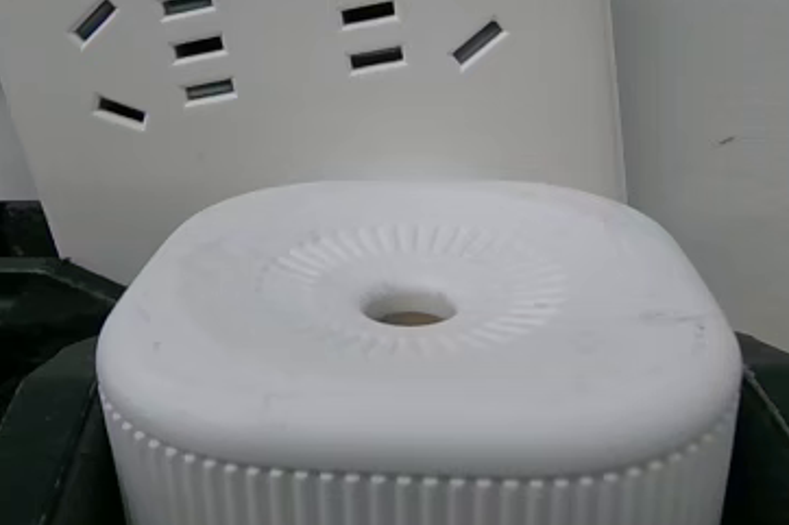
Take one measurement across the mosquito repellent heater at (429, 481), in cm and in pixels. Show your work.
Real span ~ 5.0 cm
Endpoints: (120, 481), (724, 481)
Apparent span = 724 - 120 = 604 px
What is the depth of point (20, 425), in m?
0.073
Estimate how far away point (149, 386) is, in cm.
6.8
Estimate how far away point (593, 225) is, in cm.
9.6
